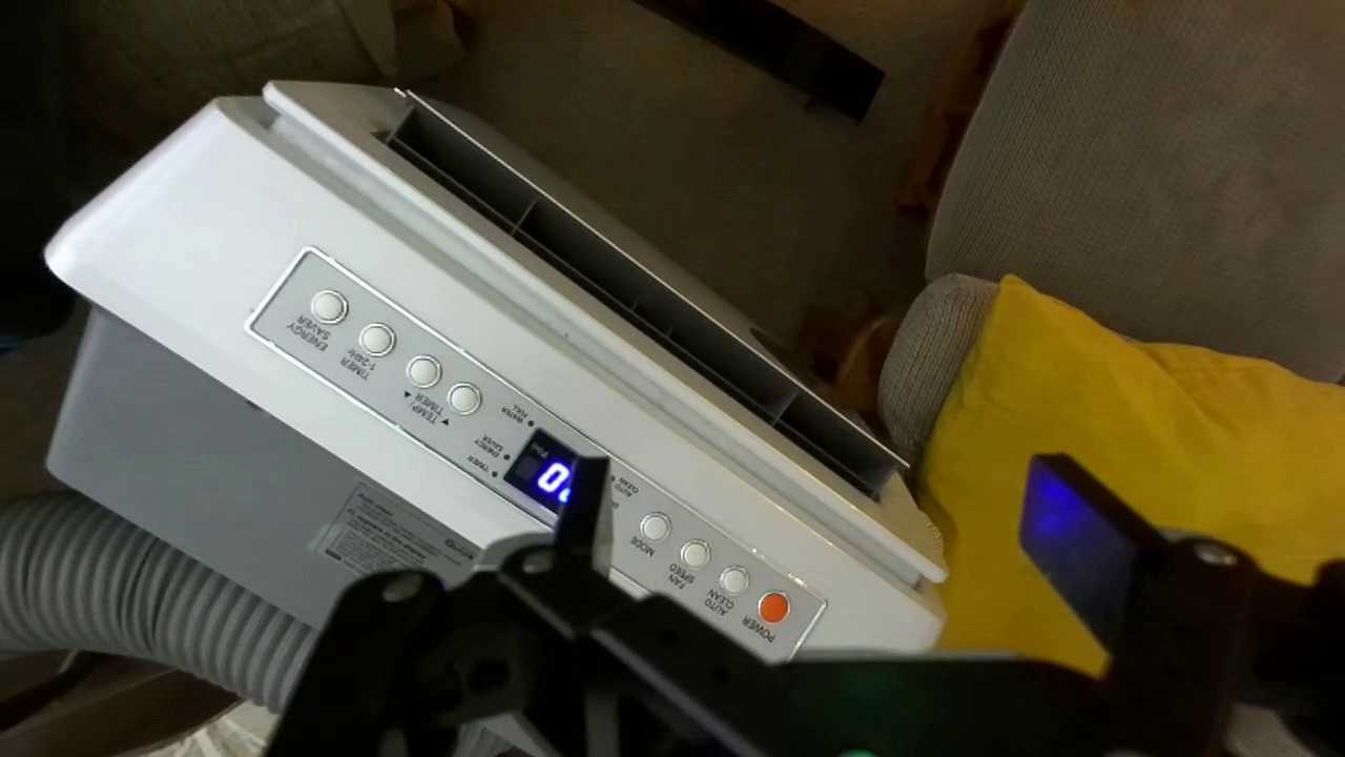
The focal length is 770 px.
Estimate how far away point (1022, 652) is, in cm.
73.0
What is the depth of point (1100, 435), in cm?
66.1
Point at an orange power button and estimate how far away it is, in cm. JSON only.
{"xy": [772, 606], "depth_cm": 40.5}
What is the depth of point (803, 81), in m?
1.139
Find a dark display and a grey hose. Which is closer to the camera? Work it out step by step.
Dark display: pixel (539, 474), depth ≈ 38.0 cm
Grey hose: pixel (105, 592), depth ≈ 58.6 cm
Comparison: 38.0 < 58.6
Answer: dark display
